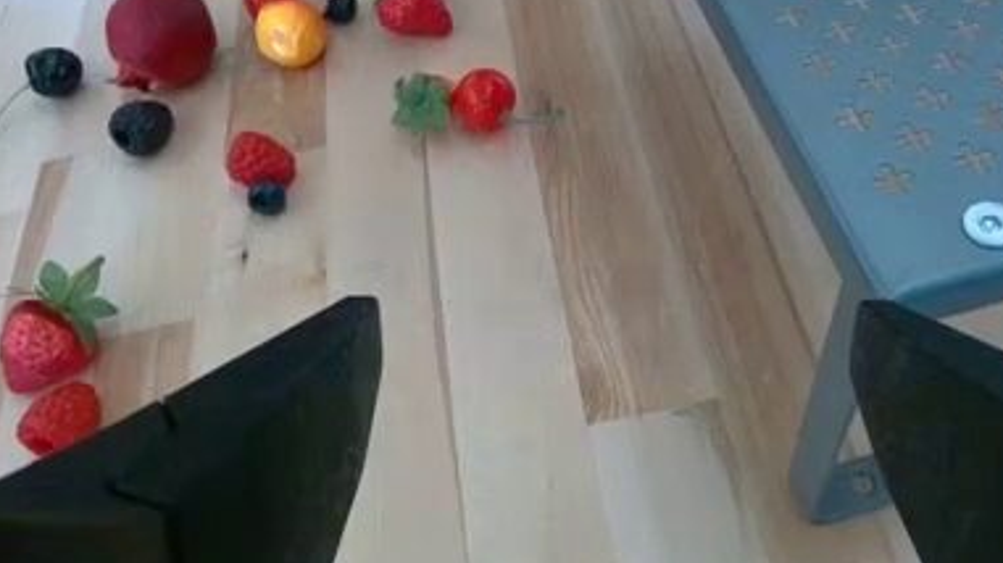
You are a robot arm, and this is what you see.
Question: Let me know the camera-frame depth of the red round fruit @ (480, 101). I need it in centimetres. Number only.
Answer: 34.8

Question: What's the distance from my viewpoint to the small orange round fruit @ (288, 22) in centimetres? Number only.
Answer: 38.4

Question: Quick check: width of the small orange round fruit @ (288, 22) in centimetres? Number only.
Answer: 3.3

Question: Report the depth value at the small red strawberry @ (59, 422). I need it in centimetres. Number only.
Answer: 28.7

